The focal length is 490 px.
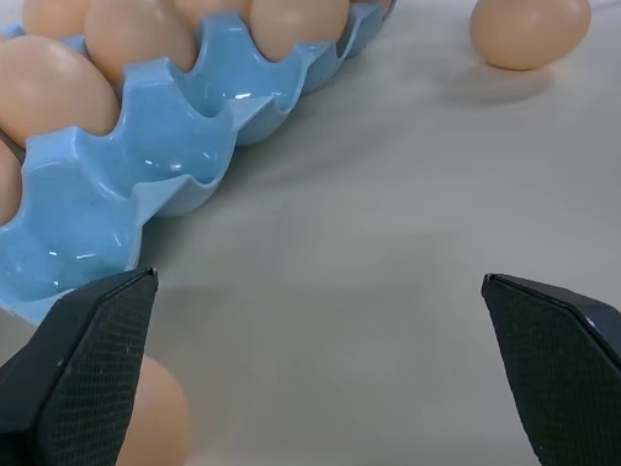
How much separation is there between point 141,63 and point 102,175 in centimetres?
5.3

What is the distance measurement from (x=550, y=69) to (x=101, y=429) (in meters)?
0.248

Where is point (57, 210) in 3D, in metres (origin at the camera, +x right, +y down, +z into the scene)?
(-0.080, -0.007, 0.149)

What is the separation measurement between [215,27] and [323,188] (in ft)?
0.272

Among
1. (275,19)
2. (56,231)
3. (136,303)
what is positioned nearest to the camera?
(136,303)

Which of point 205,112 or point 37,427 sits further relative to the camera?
point 205,112

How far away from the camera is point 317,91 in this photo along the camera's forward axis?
0.238m

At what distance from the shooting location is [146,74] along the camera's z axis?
0.178 m

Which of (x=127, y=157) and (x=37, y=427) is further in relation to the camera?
(x=127, y=157)

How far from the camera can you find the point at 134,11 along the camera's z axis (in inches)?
7.38

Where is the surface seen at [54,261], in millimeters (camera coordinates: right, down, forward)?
(-80, 9, 147)

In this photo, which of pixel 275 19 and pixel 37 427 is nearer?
pixel 37 427

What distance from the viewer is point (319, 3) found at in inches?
8.36

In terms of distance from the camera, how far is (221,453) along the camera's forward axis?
11.6 centimetres

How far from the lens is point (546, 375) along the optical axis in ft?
0.261

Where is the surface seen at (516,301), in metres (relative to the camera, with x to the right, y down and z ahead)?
(0.038, 0.013, 0.091)

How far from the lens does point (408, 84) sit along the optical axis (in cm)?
23.9

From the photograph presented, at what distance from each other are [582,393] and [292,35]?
0.610ft

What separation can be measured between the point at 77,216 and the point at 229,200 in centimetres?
5.7

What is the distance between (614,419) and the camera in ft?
0.211

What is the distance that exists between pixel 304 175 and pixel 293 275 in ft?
0.172

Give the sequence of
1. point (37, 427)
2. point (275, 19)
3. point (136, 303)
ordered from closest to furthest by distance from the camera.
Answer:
point (37, 427) < point (136, 303) < point (275, 19)

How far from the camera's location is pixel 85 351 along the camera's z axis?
2.54 inches
